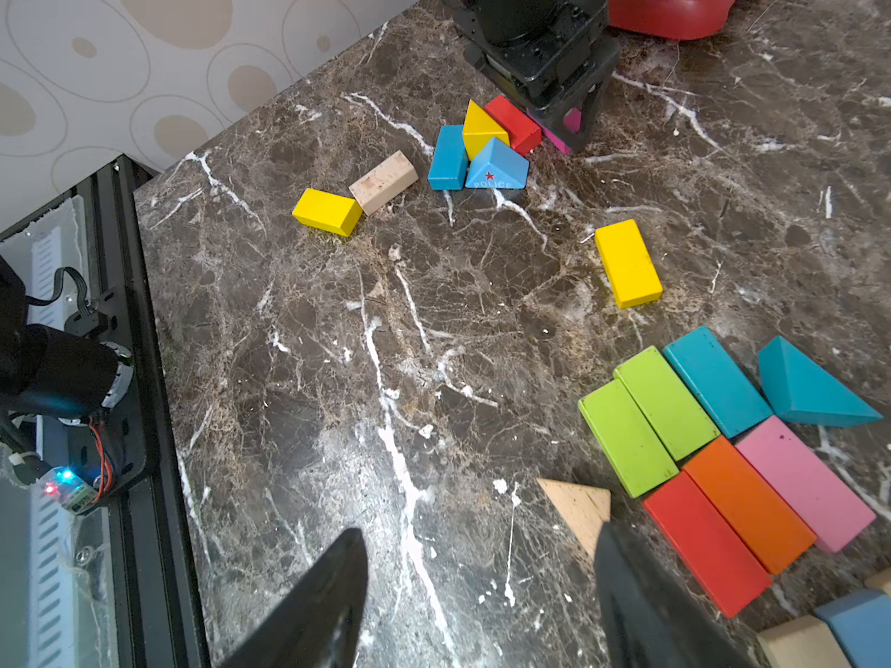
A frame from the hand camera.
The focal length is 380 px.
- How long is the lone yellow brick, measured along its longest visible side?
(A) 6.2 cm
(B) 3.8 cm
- A
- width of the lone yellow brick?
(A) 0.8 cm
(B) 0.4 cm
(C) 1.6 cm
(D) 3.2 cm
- D
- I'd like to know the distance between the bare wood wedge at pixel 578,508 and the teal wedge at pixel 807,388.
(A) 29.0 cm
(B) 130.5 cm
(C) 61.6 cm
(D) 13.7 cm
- D
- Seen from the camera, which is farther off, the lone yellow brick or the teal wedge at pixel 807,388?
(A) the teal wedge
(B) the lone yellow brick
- B
